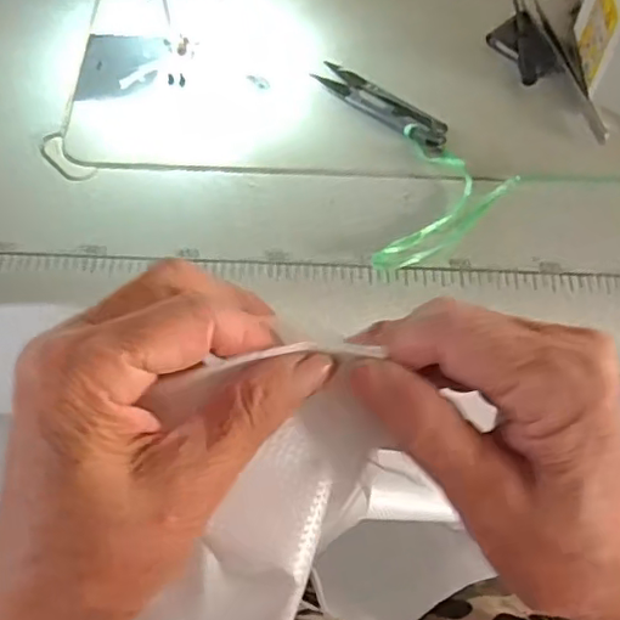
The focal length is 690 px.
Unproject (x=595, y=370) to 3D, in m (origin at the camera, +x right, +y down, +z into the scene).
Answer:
(0.078, 0.017, 0.187)

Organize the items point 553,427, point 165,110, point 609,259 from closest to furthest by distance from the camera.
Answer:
point 553,427
point 609,259
point 165,110

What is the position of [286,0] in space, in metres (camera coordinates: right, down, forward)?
(-0.015, -0.208, 0.502)

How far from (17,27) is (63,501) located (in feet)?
1.371

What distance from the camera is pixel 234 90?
17.99 inches

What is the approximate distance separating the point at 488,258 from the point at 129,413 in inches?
10.07

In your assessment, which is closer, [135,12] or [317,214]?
[317,214]

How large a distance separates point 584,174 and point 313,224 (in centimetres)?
16.2

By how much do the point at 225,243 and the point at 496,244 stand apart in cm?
15.1

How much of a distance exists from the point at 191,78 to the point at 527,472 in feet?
1.166

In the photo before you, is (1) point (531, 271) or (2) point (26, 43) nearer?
(1) point (531, 271)

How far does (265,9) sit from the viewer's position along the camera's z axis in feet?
1.625

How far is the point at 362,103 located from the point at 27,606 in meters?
0.355

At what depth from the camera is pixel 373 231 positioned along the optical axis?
39.4cm

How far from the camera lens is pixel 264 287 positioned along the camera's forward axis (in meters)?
0.377

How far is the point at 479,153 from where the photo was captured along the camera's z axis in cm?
42.6

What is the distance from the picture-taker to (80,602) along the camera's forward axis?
0.565 ft

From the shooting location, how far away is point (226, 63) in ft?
1.534

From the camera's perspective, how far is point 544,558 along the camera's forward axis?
0.191 m

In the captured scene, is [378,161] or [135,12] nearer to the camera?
[378,161]

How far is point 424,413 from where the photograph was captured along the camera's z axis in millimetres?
197

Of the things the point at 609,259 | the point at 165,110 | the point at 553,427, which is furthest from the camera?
the point at 165,110

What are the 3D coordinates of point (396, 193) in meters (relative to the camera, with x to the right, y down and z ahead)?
(0.050, -0.065, 0.409)
